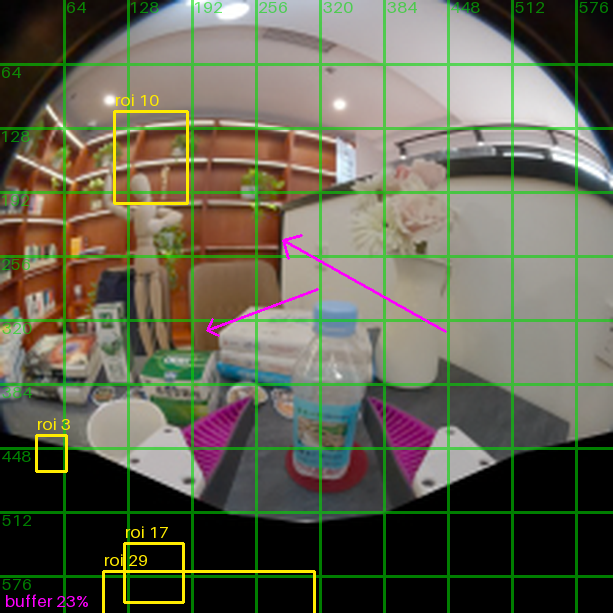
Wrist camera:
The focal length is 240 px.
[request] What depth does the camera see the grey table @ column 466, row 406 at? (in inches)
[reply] Roughly 11 in.
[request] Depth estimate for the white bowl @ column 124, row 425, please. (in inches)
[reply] Roughly 6 in.
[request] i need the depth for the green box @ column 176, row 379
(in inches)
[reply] Roughly 9 in.
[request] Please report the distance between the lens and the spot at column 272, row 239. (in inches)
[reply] Roughly 94 in.
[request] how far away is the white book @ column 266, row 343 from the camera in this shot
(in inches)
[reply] Roughly 13 in.
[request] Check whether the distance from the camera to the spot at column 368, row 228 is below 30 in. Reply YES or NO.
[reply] YES.
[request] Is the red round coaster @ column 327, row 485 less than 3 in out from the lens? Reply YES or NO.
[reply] NO.
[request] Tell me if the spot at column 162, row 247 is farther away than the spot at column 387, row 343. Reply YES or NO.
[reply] YES.
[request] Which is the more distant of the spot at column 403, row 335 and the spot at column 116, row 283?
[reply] The spot at column 116, row 283.
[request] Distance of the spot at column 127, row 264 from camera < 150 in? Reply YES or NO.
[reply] YES.
